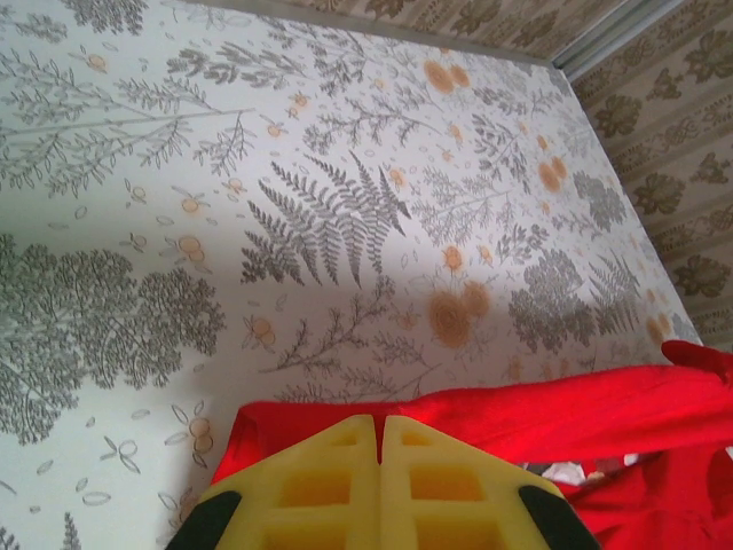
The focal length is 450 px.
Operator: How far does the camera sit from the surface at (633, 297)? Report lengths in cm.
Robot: About 55.2 cm
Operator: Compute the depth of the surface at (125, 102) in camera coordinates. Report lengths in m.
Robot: About 0.250 m
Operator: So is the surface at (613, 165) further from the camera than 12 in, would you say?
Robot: Yes
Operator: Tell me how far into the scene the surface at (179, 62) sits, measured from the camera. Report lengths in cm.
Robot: About 28.1 cm
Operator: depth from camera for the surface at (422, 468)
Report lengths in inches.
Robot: About 2.8 in
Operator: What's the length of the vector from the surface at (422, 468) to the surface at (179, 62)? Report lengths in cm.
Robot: About 29.7 cm
